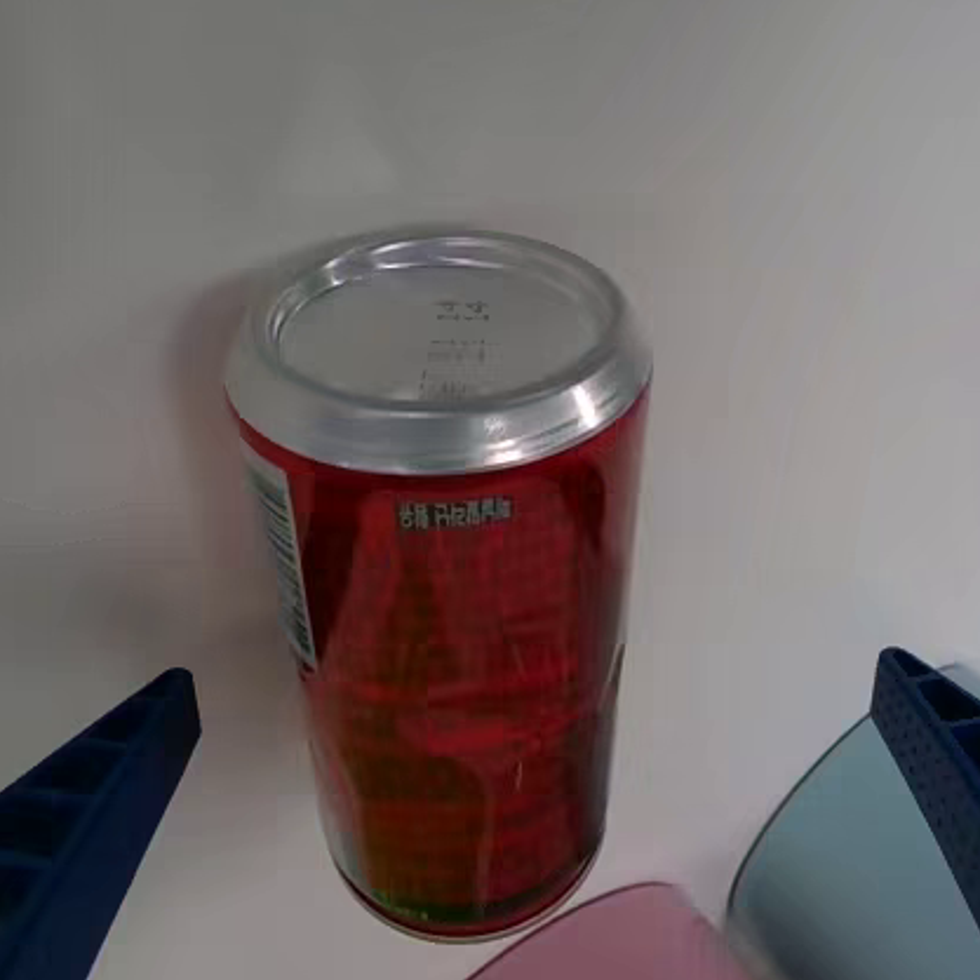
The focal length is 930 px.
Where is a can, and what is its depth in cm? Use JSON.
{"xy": [442, 572], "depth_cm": 10.2}
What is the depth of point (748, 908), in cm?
35.6
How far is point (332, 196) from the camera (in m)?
0.125
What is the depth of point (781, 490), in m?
0.229
